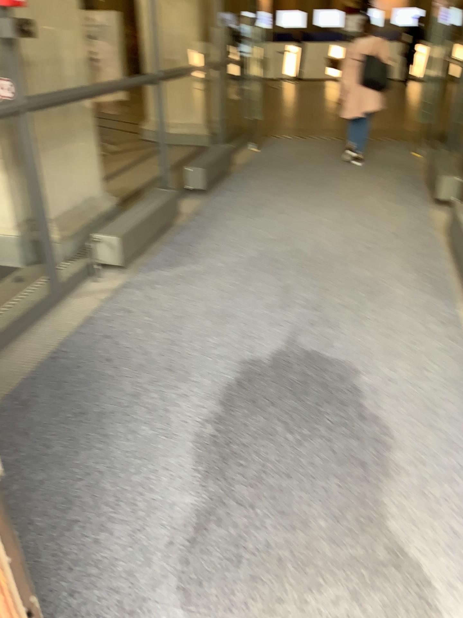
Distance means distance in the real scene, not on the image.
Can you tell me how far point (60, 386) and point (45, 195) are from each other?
5.79 ft

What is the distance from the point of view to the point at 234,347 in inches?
107

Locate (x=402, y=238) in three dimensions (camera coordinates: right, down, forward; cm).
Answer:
(139, -55, 416)

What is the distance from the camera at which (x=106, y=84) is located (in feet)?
11.0

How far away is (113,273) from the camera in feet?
11.6

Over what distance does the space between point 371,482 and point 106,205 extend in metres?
3.42

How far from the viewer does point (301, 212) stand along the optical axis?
15.6 feet

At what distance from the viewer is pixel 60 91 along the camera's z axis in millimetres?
2967

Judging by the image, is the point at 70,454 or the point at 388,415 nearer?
the point at 70,454

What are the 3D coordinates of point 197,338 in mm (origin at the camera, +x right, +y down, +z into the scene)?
(-191, 169, 2809)

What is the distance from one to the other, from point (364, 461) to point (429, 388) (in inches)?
24.0

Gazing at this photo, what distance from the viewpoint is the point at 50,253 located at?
3.09 metres

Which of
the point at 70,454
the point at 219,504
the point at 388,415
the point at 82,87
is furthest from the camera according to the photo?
the point at 82,87

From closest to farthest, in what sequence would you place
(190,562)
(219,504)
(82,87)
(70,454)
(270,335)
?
1. (190,562)
2. (219,504)
3. (70,454)
4. (270,335)
5. (82,87)

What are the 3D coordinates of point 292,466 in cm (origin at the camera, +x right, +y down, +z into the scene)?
(23, 61, 198)

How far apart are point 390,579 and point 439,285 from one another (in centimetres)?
227

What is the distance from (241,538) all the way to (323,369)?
1.05 m

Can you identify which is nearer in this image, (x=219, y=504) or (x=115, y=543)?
(x=115, y=543)

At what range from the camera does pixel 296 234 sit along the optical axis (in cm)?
425

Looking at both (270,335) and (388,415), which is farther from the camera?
(270,335)

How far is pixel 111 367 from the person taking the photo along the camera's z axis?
257 cm

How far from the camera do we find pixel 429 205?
16.3ft

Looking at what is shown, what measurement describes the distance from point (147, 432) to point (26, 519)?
560 mm
